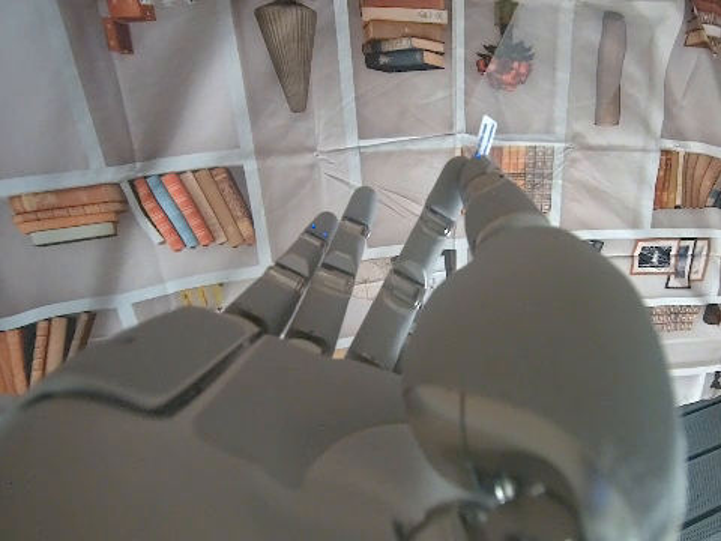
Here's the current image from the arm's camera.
**Question:** Along the optical axis, what's the offset from the point at (226,29) to the point at (9,386)?
**Answer:** 7.6 centimeters

**Question:** I'd like the distance from the camera to the point at (144,96).
**Answer:** 48.3 centimeters

**Question:** how far apart the point at (395,167) and the point at (9,386)
**Answer:** 63.7 centimeters

**Question:** Find the real distance, not the image one, between the point at (144,96) and the point at (346,229).
**Answer:** 46.8 centimeters

**Question:** Which of the two, the point at (458,93) or the point at (346,229), is further from the camera?
**Answer:** The point at (458,93)

**Question:** Range to the point at (395,167)?
**Answer:** 53.3 centimeters

